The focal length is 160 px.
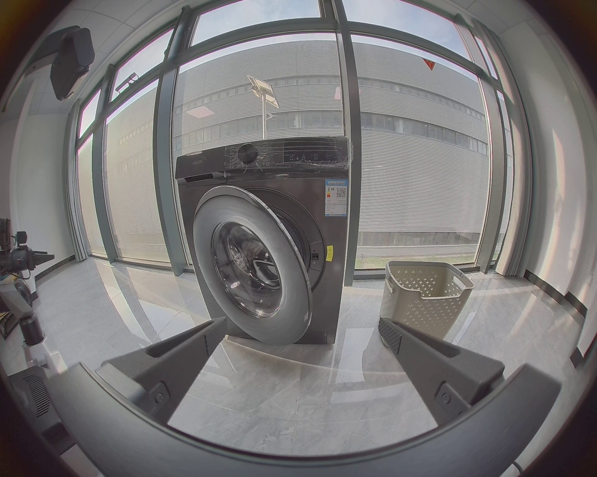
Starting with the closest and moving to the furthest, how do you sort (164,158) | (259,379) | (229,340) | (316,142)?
(316,142) → (259,379) → (229,340) → (164,158)

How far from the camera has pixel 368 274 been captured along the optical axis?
1151 mm

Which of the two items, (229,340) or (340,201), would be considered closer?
(340,201)

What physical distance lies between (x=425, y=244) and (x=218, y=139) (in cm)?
177.1

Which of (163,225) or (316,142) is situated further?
(163,225)

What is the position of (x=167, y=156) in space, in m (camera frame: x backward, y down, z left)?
(-1.012, -0.676, 1.082)

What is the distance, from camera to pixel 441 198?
950 mm

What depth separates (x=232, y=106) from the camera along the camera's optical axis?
90.8 centimetres

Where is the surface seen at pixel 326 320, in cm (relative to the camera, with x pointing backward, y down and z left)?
(-59.5, 32.5, -10.8)

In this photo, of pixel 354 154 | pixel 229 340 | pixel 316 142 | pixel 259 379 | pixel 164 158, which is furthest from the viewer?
pixel 164 158

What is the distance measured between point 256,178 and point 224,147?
149 millimetres

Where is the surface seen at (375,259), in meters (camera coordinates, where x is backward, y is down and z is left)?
(-1.143, 0.162, -0.576)

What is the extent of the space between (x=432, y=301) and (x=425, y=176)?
886 mm

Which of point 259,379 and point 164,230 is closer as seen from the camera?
point 259,379

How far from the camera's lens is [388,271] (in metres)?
0.620

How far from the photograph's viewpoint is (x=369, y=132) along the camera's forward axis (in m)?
0.854

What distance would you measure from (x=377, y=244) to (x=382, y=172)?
50.3 centimetres

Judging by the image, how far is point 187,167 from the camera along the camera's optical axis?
0.447m

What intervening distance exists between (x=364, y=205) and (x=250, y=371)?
1.106 m

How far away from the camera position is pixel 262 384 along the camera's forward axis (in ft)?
1.557

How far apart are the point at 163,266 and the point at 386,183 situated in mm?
2074

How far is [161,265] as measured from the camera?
1.322m

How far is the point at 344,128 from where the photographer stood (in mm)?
909
